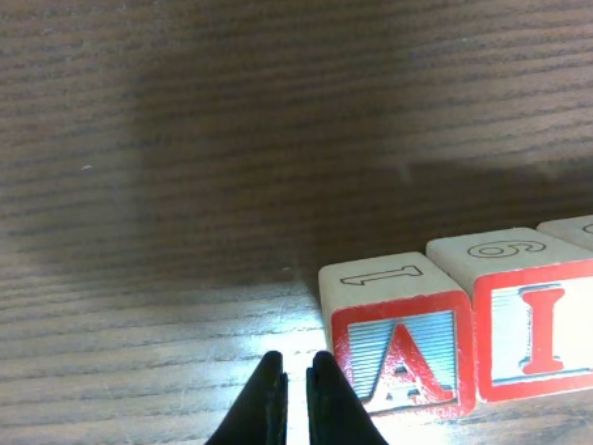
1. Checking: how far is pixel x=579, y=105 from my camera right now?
Approx. 4 in
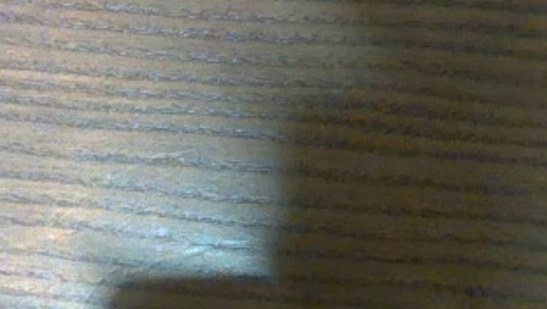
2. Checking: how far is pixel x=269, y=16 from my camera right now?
Approx. 4 in
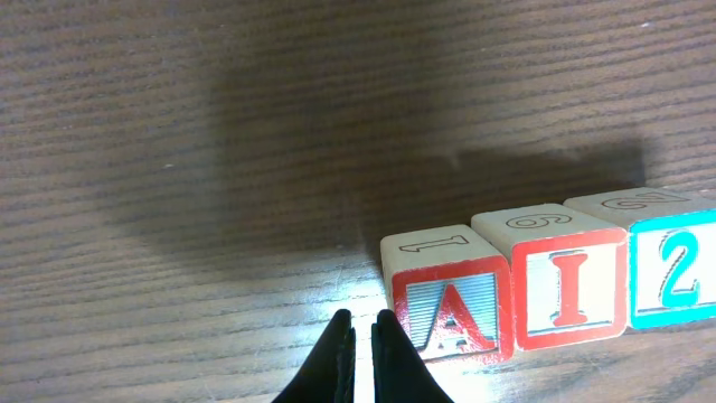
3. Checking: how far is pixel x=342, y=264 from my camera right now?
Approx. 5 in
